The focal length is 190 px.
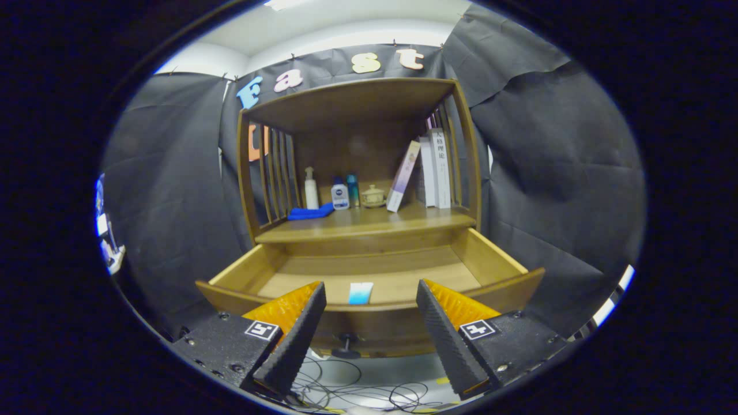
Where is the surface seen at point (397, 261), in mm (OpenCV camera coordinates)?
(59, 148, 449)

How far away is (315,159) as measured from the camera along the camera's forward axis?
68.3 centimetres

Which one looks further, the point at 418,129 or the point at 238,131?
the point at 418,129

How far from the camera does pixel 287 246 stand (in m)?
0.50

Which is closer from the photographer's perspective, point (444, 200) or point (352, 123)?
point (444, 200)

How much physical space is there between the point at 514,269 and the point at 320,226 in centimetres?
43.5

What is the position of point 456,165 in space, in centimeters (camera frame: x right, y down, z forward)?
(21.1, -13.3, 42.7)

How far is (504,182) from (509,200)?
0.374ft

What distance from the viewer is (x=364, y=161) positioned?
0.68 m

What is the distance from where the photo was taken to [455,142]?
41.5 cm

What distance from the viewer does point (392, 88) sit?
351 mm

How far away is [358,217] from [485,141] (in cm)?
89.0

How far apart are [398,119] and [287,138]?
1.443 feet

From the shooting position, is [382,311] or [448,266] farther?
[448,266]

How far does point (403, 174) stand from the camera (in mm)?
517

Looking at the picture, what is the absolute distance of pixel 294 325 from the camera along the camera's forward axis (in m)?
0.07

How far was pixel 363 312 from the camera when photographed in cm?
16.0

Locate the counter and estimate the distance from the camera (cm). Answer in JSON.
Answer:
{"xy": [369, 225], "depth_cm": 43.2}

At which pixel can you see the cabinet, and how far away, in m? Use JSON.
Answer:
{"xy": [357, 104], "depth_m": 0.440}
